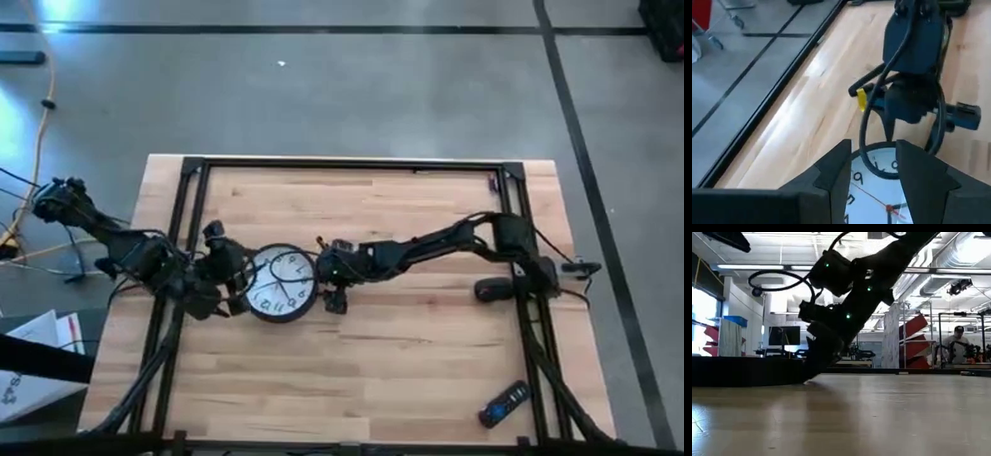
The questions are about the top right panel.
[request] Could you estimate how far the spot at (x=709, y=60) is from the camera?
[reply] 263 centimeters
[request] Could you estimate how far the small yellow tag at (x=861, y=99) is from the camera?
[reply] 30 centimeters
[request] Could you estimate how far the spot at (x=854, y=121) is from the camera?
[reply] 42 centimeters
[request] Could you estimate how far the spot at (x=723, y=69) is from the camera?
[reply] 238 centimeters
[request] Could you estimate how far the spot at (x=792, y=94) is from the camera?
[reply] 53 centimeters
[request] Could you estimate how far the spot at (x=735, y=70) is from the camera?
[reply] 229 centimeters
